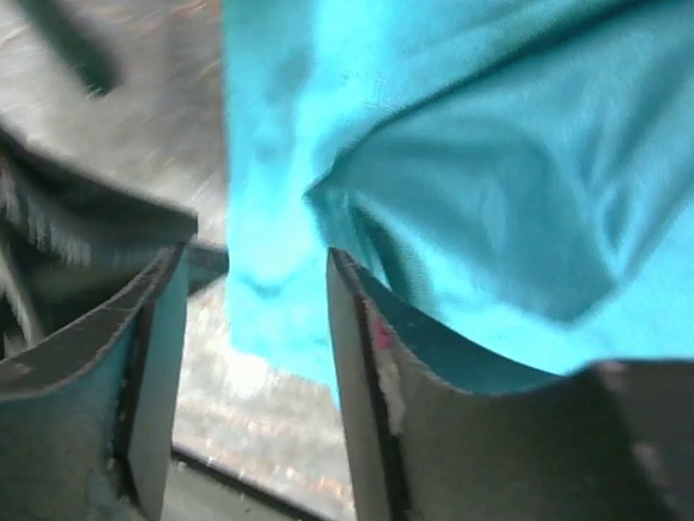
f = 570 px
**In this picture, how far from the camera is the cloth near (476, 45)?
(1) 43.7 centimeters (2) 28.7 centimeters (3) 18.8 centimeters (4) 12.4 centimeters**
3

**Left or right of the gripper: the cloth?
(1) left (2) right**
2

